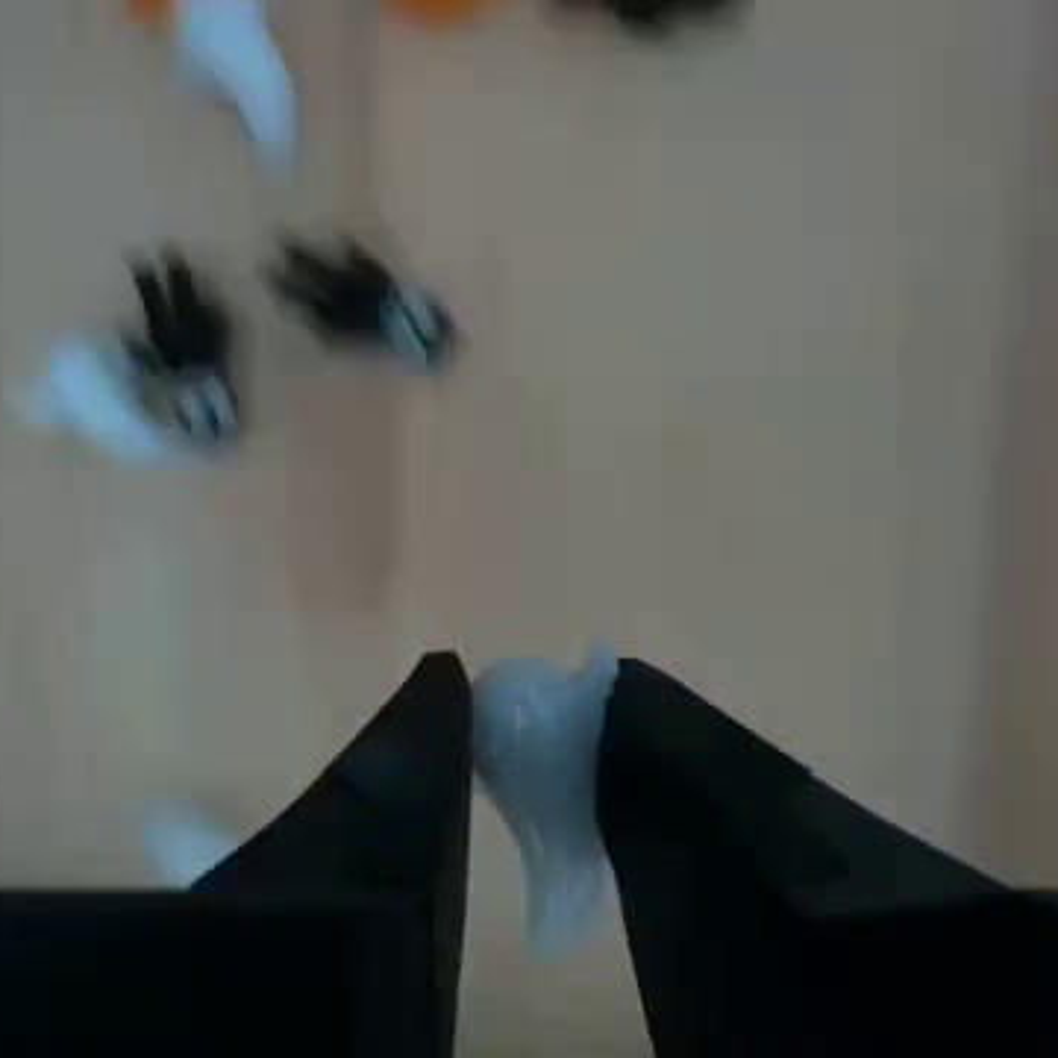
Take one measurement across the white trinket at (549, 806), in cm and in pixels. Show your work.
Physical size ≈ 3.2 cm
Opposite edges: (544, 661), (554, 949)
Apparent size = √((554 − 544)² + (949 − 661)²) = 288 px
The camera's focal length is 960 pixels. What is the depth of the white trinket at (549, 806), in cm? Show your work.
Distance = focal length × physical size / apparent size = 960 × 3.2 / 288 = 10.7 cm
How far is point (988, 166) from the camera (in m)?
0.169
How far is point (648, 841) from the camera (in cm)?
8.5
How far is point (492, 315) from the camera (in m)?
0.180
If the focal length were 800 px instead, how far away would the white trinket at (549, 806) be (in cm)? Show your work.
Distance = focal length × physical size / apparent size = 800 × 3.2 / 288 = 8.9 cm
